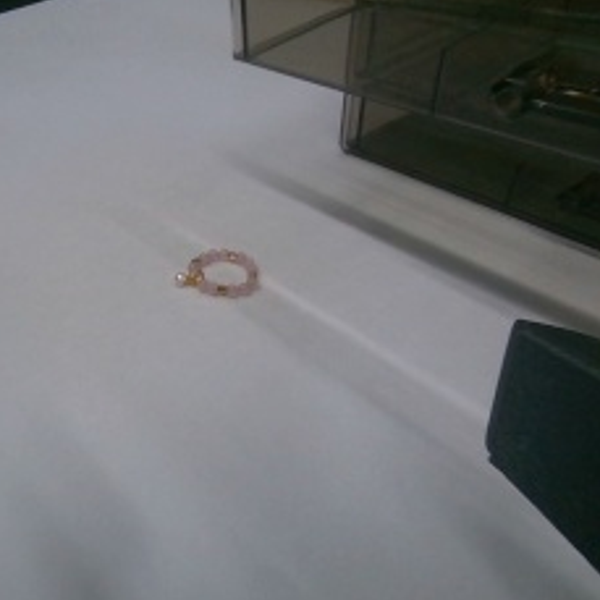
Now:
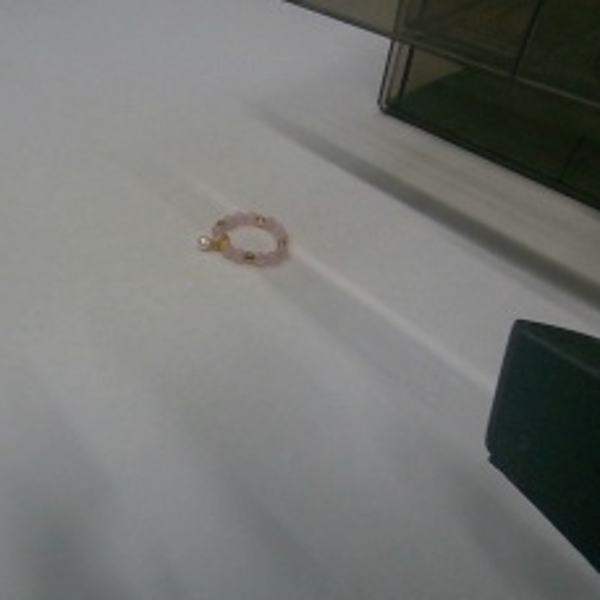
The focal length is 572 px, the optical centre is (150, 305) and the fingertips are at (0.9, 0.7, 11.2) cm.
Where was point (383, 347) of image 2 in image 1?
[351, 365]
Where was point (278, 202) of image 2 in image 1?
[249, 238]
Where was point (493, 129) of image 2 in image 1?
[443, 163]
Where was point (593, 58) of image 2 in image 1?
[487, 96]
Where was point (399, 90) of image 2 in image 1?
[357, 132]
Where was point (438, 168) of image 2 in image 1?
[397, 201]
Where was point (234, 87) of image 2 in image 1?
[206, 138]
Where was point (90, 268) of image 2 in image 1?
[76, 307]
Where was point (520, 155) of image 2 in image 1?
[469, 184]
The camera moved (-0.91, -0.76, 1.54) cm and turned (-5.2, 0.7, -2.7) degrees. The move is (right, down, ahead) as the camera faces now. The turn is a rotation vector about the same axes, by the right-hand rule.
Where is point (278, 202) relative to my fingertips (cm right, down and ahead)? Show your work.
Match in image 1: (249, 238)
Lens distortion: small
Corrected for the turn = (249, 238) rotated by (5.2, -0.7, 2.7) degrees = (248, 190)
Disparity in x = 248 - 278 = -30 px
Pixels from centre = 248 - 150 = 98 px
Depth = (focal length * move right - pixels from centre * move ahead) / disparity = (572 * (-0.91) - 98 * 1.54) / (-30) = (-520.52 - 150.92) / (-30) = -671.44 / (-30) = 22.4 cm
Right of the camera = (x - centre x) * depth / focal length = (278 - 150) * 22.4 / 572 = 5.0 cm
Down from the camera = (y - centre y) * depth / focal length = (202 - 305) * 22.4 / 572 = -4.0 cm
Offset = (right, down, depth) - fingertips = (5.0, -4.0, 22.4) - (0.9, 0.7, 11.2) = (4.1, -4.7, 11.2) cm
Between the fingers? no
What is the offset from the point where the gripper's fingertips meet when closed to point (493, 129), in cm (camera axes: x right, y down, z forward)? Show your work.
Match in image 1: (443, 163)
Lens distortion: small
Corrected for the turn = (443, 163) rotated by (5.2, -0.7, 2.7) degrees = (449, 122)
Disparity in x = 449 - 493 = -44 px
Pixels from centre = 449 - 150 = 299 px
Depth = (focal length * move right - pixels from centre * move ahead) / disparity = (572 * (-0.91) - 299 * 1.54) / (-44) = (-520.52 - 460.46) / (-44) = -980.98 / (-44) = 22.3 cm
Right of the camera: about 13.5 cm
Down from the camera: about -7.0 cm
Offset = (right, down, depth) - fingertips = (13.5, -7.0, 22.3) - (0.9, 0.7, 11.2) = (12.6, -7.7, 11.1) cm
Between the fingers? no
